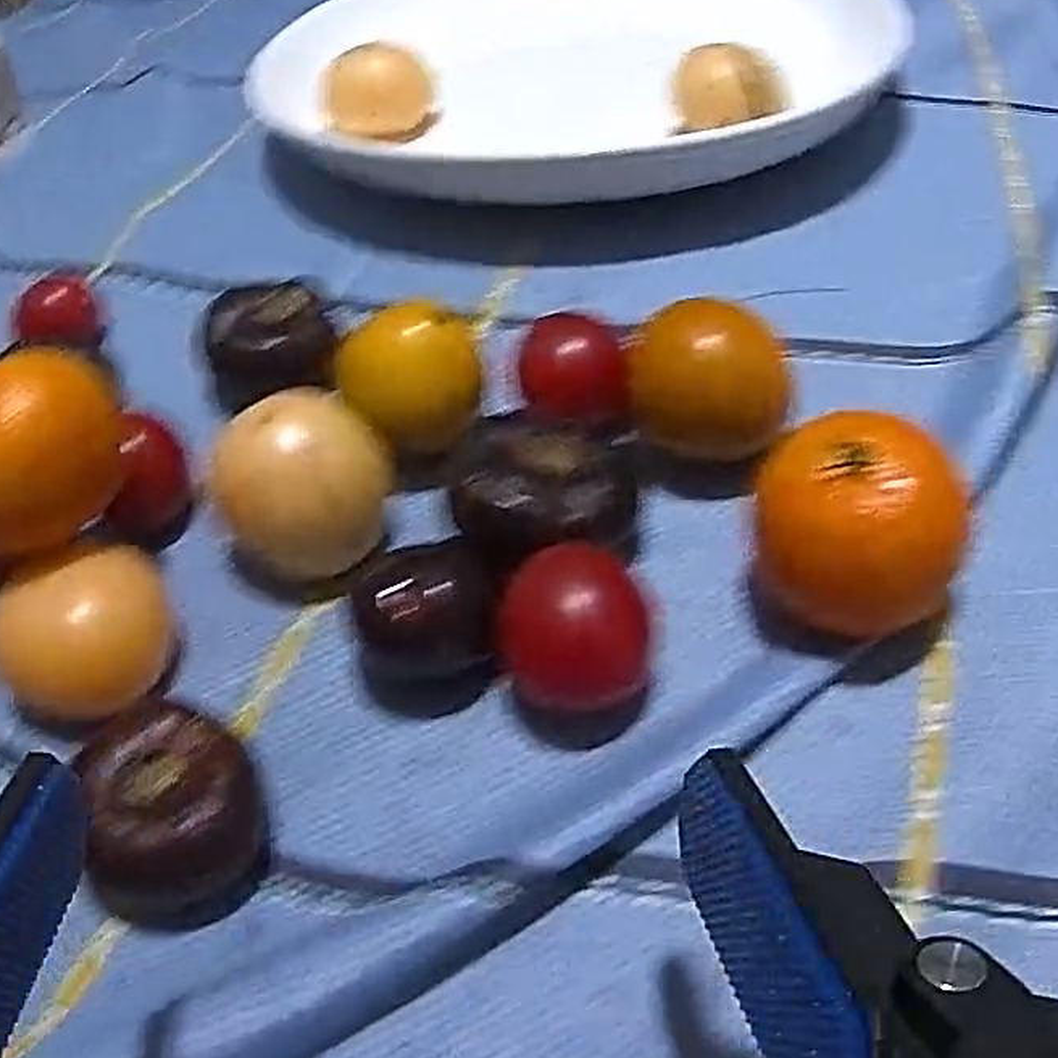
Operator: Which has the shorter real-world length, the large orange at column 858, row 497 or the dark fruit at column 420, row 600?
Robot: dark fruit
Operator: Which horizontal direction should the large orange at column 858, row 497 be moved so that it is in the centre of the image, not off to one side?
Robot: left
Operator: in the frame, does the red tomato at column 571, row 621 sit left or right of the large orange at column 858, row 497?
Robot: left
